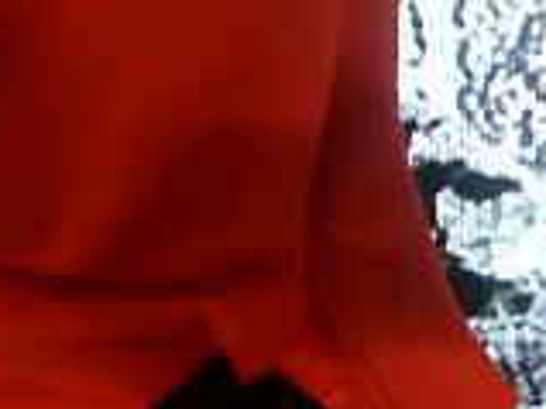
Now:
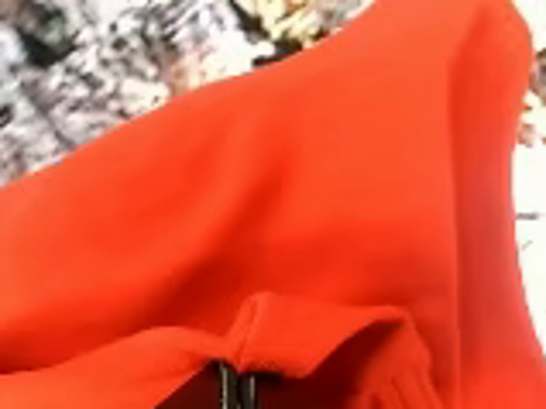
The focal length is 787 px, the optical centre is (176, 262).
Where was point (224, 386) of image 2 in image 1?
on the gripper
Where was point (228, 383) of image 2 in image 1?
on the gripper
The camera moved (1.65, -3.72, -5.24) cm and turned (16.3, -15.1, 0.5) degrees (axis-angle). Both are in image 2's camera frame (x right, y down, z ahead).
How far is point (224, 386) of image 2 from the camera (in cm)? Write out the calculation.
Same point in image 1: it moves with the camera, so can't triangulate
Depth ~ 14.6 cm
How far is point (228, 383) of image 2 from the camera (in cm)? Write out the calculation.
Same point in image 1: it moves with the camera, so can't triangulate
Depth ~ 14.7 cm
